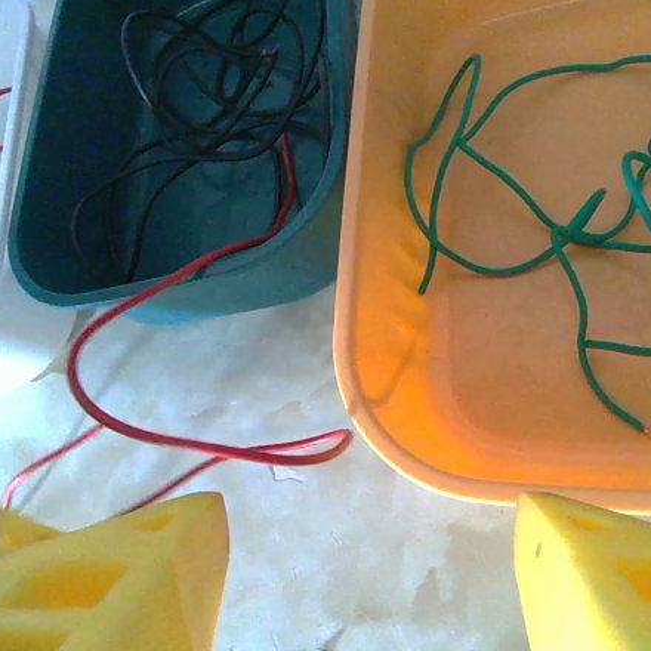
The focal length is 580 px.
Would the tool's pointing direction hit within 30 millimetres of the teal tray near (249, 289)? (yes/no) no
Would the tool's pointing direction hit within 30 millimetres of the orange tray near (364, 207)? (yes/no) yes
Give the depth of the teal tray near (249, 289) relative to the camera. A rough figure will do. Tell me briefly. Depth: 239 millimetres.
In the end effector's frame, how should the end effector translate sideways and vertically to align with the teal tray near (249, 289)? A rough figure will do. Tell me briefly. You'd move 48 millimetres left and 27 millimetres down.
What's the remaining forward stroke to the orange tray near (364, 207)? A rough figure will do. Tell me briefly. I'd say 133 millimetres.
